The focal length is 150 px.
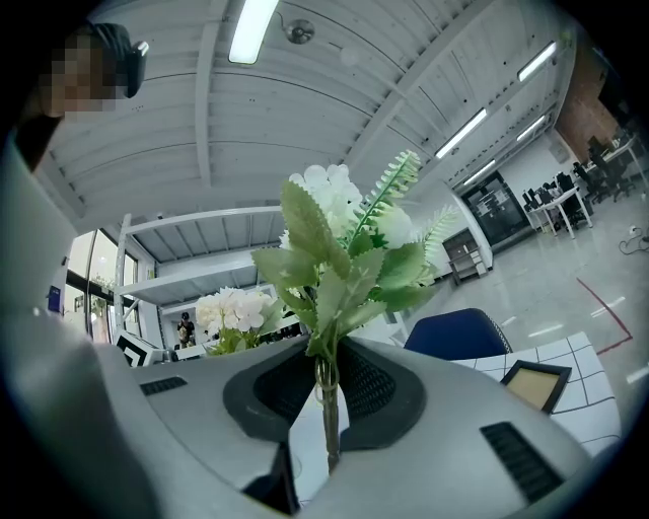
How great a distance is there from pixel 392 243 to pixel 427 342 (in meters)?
0.586

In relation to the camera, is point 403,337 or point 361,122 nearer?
point 403,337

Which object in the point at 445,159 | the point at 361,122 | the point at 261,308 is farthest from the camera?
the point at 445,159

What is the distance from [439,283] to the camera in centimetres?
361.8

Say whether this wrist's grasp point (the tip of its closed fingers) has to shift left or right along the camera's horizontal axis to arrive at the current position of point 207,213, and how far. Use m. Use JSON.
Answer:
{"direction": "left", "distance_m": 0.843}

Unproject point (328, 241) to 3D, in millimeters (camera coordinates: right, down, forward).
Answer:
(1, -10, 85)

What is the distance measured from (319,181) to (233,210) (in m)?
1.171

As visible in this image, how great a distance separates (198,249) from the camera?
1.231m

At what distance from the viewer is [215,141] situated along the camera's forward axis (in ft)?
3.890

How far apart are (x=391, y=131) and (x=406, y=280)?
276.0 cm

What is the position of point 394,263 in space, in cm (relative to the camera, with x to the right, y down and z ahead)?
(4.8, 0.2, 10.2)

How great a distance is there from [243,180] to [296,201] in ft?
7.499

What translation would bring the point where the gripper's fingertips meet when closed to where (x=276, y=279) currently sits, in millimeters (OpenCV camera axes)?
(-24, -42, -16)

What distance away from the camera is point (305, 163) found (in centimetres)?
200.7

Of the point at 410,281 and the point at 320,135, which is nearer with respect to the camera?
the point at 410,281

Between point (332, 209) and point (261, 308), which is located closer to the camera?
point (332, 209)

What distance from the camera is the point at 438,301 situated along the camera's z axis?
280.4 cm

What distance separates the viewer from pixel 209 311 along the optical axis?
171mm

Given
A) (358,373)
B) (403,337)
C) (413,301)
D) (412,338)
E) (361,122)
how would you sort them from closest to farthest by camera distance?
(358,373), (413,301), (412,338), (403,337), (361,122)

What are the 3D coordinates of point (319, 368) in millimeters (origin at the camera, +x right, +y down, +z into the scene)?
(-4, 71, 88)

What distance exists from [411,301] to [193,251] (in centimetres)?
176.3

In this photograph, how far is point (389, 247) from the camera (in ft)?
0.339

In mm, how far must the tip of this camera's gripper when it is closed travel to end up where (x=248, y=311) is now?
137

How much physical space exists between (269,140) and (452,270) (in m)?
4.858

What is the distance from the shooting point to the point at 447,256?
355.2 cm

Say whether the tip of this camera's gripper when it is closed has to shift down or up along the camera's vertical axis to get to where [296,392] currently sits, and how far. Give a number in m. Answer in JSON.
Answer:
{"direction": "down", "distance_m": 0.025}

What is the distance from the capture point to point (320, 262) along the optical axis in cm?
8.9
